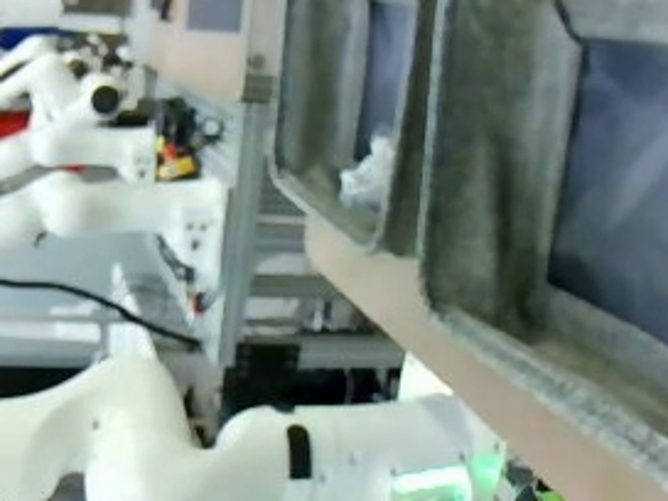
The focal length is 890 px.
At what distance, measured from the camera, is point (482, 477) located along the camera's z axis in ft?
2.901

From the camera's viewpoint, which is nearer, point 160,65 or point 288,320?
point 288,320

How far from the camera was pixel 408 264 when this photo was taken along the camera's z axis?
2.548 feet

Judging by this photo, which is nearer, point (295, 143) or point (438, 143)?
point (438, 143)

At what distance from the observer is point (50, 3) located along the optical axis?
552.7 centimetres

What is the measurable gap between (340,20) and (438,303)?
40.5cm

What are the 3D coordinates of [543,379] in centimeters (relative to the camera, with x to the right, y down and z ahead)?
(10.9, 6.5, 45.6)

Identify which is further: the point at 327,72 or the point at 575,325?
the point at 327,72

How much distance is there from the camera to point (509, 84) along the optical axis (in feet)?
1.837

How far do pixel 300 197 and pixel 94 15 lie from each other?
5.327 metres

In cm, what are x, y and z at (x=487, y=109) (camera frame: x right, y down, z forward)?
(9.8, -8.9, 56.0)

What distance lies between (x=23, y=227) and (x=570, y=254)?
1.609 meters

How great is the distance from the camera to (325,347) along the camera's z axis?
7.025ft

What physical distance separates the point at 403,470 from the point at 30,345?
5634mm

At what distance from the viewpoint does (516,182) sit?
569mm

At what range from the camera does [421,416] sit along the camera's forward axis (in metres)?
0.939

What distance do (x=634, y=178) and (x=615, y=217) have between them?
0.092ft

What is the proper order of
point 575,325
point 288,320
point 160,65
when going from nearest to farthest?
point 575,325, point 288,320, point 160,65

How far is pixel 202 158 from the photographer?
2205 mm

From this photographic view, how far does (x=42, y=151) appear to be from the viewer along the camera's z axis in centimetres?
196.3

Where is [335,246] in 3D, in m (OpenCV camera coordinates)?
(0.002, -0.004, 0.949)

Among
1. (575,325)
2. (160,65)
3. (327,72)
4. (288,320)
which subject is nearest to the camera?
(575,325)

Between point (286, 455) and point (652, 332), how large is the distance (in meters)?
0.472
